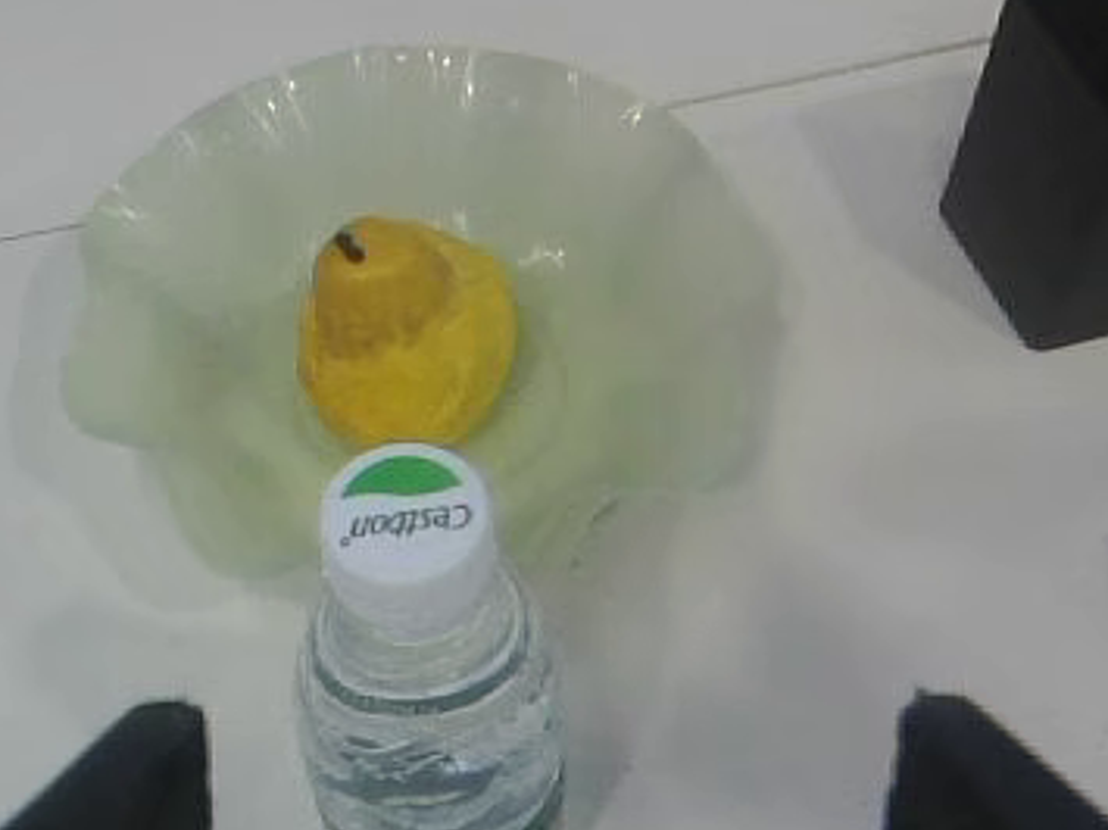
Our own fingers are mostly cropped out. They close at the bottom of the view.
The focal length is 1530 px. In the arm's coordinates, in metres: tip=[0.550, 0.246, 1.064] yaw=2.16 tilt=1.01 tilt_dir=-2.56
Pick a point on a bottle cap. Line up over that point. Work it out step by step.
Bottle cap: at (410, 535)
Where the gripper would land: below the picture
Gap right in the picture ≈ -0.021 m
Gap up in the picture ≈ 0.097 m
Picture right, in the arm's axes = (cos(yaw), sin(yaw)) = (cos(2.16), sin(2.16)) = (-0.556, 0.831)
Picture up, in the arm's axes = (-sin(yaw), cos(yaw)) = (-0.831, -0.556)
Move = gap right × picture right + gap up × picture up = -0.021 × (-0.556, 0.831) + 0.097 × (-0.831, -0.556) = (-0.069, -0.071) m
New position = tip + move = (0.550, 0.246) + (-0.069, -0.071) = (0.481, 0.175) m
Distance to move = √((-0.069)² + (-0.071)²) = 0.099 m
Lined up before moving (within 0.02 m)? 0.099 ≥ 0.02, so no
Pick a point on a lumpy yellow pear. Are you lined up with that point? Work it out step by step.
Lumpy yellow pear: at (410, 316)
Where the gripper would land: below the picture
Gap right in the picture ≈ -0.032 m
Gap up in the picture ≈ 0.239 m
Picture right, in the arm's axes = (cos(yaw), sin(yaw)) = (cos(2.16), sin(2.16)) = (-0.556, 0.831)
Picture up, in the arm's axes = (-sin(yaw), cos(yaw)) = (-0.831, -0.556)
Move = gap right × picture right + gap up × picture up = -0.032 × (-0.556, 0.831) + 0.239 × (-0.831, -0.556) = (-0.181, -0.159) m
New position = tip + move = (0.550, 0.246) + (-0.181, -0.159) = (0.369, 0.087) m
Distance to move = √((-0.181)² + (-0.159)²) = 0.241 m
Lined up (within 0.02 m)? 0.241 ≥ 0.02, so no
